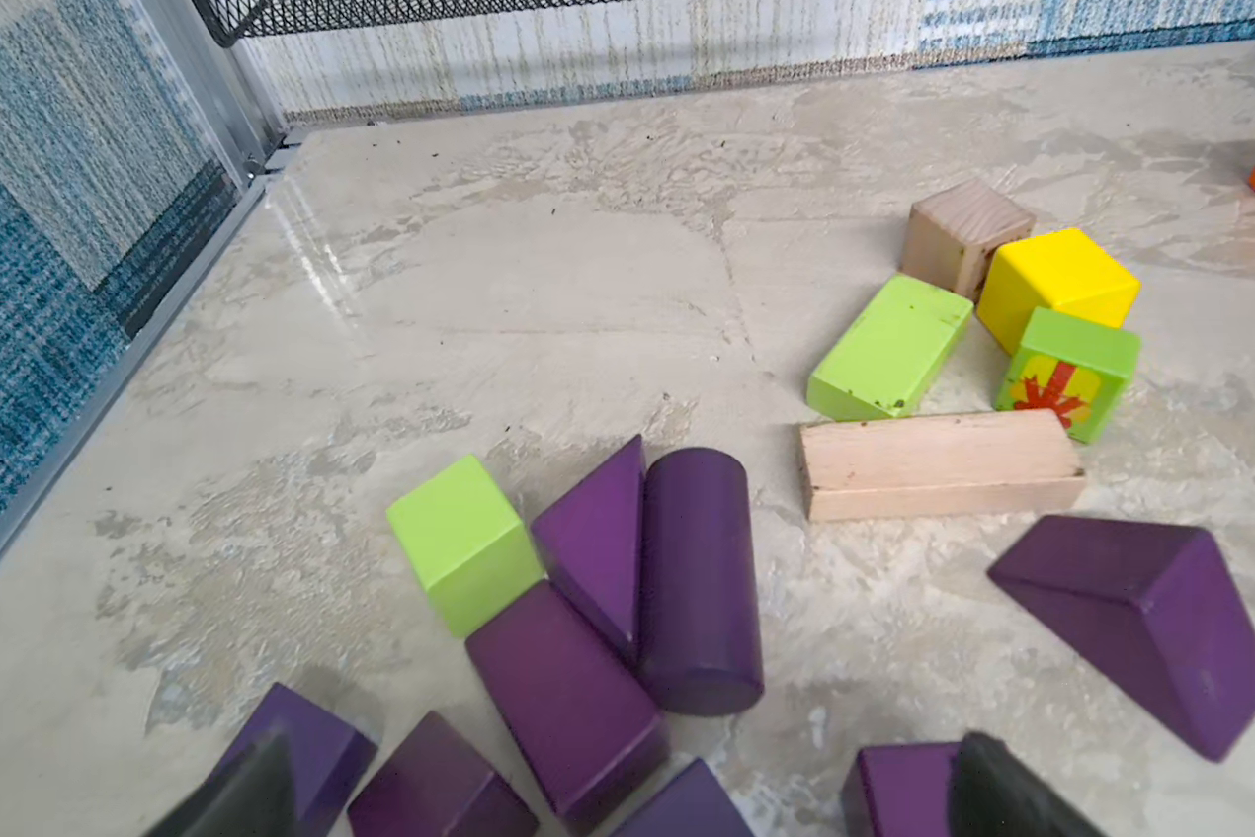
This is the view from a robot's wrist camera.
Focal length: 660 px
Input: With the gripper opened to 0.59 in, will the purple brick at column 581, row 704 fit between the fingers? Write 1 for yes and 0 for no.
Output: 0
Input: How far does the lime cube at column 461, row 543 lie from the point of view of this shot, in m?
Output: 0.18 m.
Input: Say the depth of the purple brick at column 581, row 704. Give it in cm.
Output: 15 cm.
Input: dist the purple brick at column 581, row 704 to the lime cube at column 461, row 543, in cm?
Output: 5 cm.
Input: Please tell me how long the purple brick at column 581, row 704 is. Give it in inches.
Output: 2 in.
